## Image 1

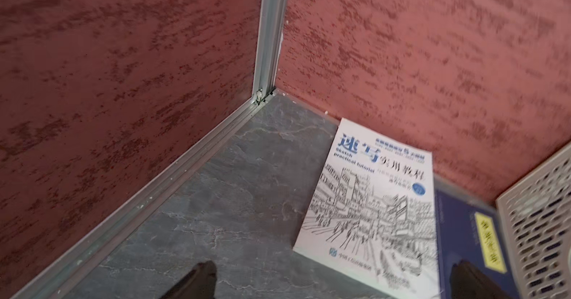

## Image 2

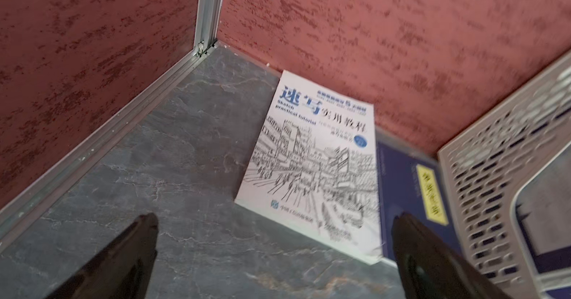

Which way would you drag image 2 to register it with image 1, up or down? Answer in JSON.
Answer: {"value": "down"}
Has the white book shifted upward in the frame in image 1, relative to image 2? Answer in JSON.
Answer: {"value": "no"}
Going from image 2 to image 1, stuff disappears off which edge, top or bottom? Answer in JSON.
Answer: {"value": "bottom"}
